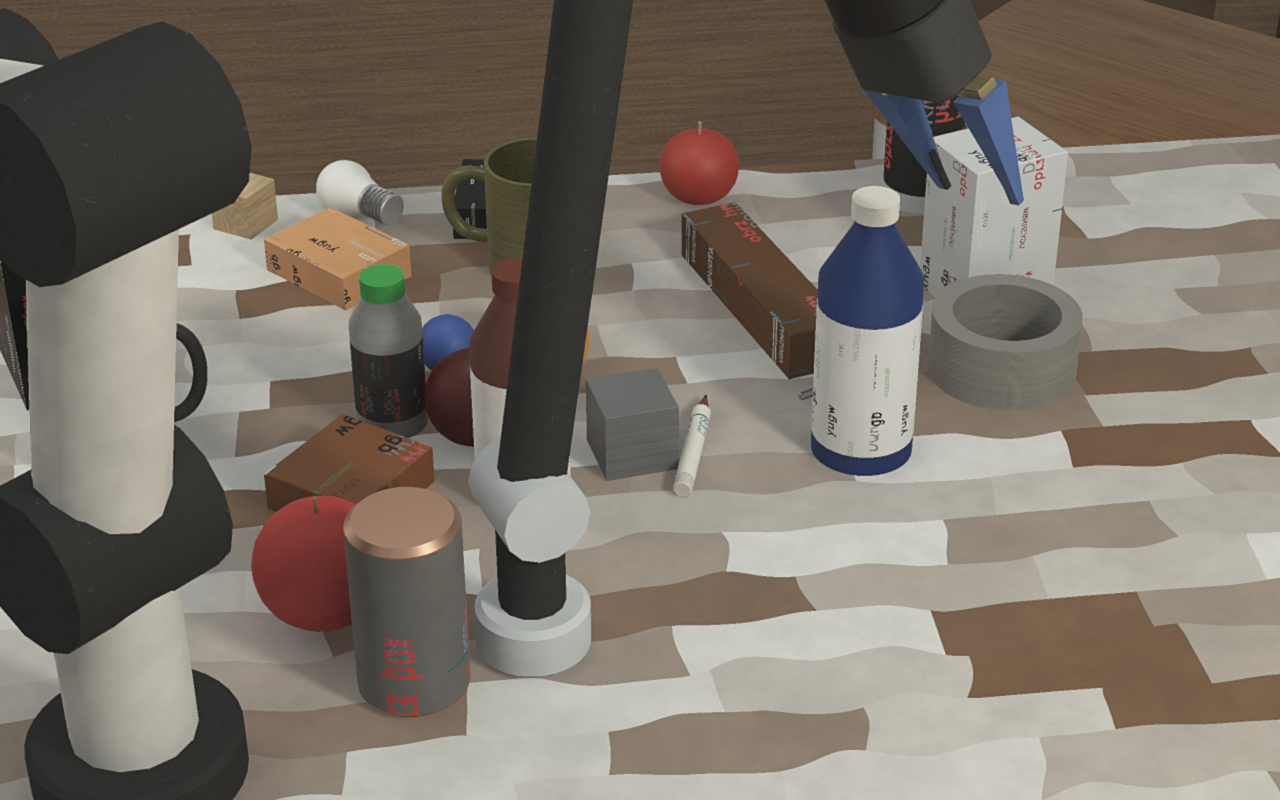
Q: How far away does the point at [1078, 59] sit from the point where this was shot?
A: The camera's distance to the point at [1078, 59] comes out to 2.63 m.
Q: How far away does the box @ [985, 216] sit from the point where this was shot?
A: The camera's distance to the box @ [985, 216] comes out to 1.67 m.
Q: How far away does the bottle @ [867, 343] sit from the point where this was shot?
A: The camera's distance to the bottle @ [867, 343] comes out to 1.50 m.
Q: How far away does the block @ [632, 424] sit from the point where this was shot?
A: The camera's distance to the block @ [632, 424] comes out to 1.53 m.
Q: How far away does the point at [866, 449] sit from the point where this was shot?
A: The camera's distance to the point at [866, 449] comes out to 1.54 m.
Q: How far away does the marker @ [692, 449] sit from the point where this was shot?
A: The camera's distance to the marker @ [692, 449] comes out to 1.56 m.
